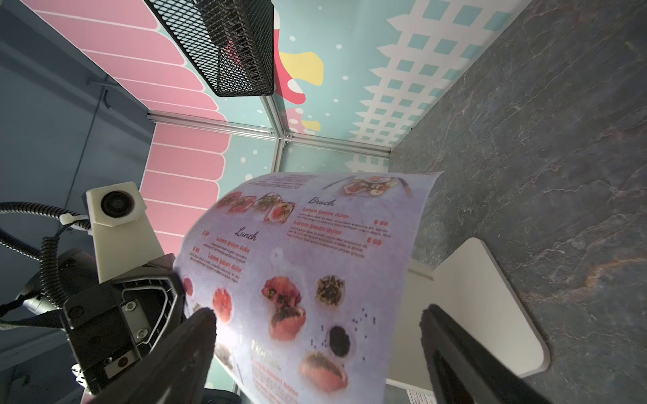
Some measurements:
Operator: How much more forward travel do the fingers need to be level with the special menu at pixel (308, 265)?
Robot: approx. 0.015 meters
